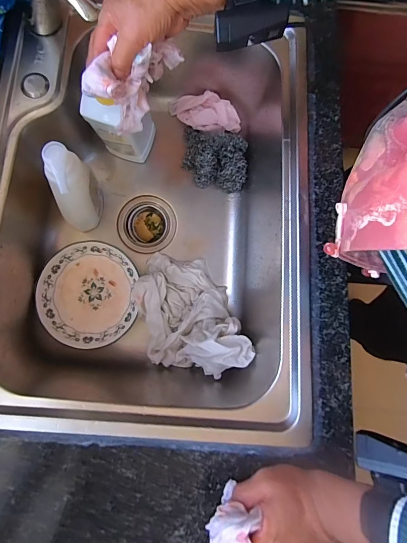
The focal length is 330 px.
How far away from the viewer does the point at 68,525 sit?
39.7 centimetres

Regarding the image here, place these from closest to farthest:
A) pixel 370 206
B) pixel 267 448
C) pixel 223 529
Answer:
pixel 370 206
pixel 223 529
pixel 267 448

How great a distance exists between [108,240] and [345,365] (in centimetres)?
41.5

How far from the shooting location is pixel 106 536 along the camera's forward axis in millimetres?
402

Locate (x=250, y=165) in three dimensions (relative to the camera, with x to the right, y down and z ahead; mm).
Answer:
(86, -203, 612)

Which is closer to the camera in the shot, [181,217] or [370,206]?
[370,206]

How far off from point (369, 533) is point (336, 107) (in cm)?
48.2

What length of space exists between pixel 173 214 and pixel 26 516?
45.7cm

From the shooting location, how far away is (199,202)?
631 millimetres

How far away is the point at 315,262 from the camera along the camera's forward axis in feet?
1.495

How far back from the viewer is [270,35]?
0.309 metres

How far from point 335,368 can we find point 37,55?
0.569 meters

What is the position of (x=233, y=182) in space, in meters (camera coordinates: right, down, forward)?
(0.053, -0.167, 0.599)

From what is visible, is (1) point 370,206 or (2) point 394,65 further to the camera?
(2) point 394,65

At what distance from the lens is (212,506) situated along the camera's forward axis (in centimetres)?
42.1

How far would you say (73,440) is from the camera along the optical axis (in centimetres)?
39.7

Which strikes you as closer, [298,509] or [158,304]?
[298,509]

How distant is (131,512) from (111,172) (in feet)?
1.639

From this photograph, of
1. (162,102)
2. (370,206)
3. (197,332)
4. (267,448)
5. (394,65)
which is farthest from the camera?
(394,65)

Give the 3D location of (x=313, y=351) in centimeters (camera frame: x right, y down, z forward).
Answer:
(13.1, 9.0, 44.9)

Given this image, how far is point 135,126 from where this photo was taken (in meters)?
0.422

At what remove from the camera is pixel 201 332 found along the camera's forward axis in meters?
0.531

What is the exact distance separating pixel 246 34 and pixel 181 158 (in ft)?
1.100
